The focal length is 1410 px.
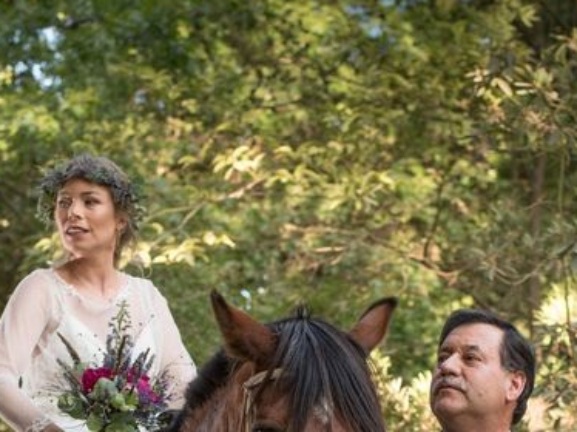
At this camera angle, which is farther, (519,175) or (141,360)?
(519,175)

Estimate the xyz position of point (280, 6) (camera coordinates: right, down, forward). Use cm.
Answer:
(-7, -174, 1175)

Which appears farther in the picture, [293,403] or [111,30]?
[111,30]

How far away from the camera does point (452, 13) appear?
40.1 ft

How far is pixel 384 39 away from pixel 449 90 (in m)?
0.83

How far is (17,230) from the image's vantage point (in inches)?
554

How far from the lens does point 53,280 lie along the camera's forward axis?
169 inches

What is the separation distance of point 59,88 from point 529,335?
5.68 metres

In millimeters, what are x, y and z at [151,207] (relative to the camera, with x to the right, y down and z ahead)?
(-991, -61, 10222)

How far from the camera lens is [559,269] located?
8.27 metres

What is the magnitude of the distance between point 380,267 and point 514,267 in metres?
1.75

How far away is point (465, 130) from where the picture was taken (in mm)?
9498

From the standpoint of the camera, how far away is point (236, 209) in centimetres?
1128

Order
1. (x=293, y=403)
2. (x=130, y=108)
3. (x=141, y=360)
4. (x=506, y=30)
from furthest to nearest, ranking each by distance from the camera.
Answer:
(x=130, y=108) > (x=506, y=30) > (x=141, y=360) > (x=293, y=403)

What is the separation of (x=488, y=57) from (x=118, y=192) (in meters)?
5.19

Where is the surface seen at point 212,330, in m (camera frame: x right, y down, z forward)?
(-0.59, 0.89, 10.87)

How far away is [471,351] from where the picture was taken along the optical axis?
3.66 m

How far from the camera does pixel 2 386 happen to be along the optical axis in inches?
159

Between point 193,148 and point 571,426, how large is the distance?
477 centimetres

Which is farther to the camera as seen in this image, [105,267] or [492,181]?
[492,181]

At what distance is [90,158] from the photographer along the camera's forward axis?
4.49 meters

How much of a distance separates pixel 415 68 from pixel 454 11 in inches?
56.5

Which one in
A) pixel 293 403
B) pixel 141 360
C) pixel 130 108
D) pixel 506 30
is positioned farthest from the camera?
pixel 130 108
